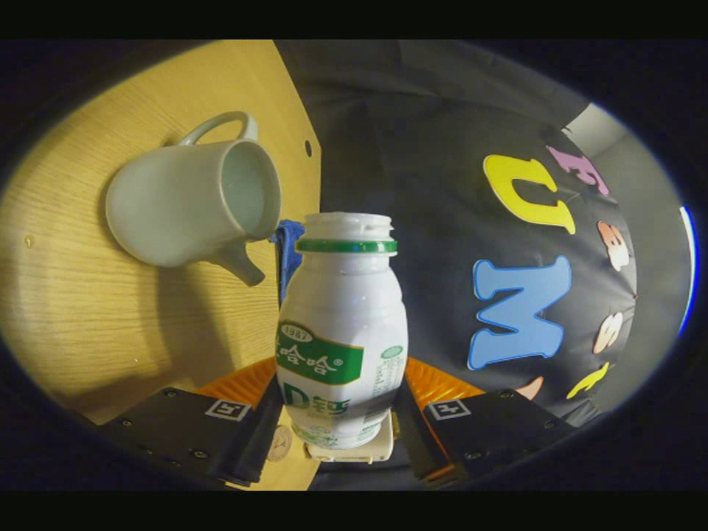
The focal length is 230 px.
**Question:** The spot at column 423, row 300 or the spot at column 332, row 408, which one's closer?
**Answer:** the spot at column 332, row 408

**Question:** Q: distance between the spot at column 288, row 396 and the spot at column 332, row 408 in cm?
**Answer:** approx. 2.6 cm

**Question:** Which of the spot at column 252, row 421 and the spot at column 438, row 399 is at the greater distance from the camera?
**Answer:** the spot at column 438, row 399

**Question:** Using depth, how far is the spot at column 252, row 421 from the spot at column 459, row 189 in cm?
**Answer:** approx. 66.4 cm

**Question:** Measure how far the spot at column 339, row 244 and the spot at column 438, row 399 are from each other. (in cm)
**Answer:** approx. 9.0 cm

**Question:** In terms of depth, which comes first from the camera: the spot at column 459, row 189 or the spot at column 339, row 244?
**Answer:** the spot at column 339, row 244

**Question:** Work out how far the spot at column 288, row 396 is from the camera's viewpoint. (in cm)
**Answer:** approx. 9.0 cm

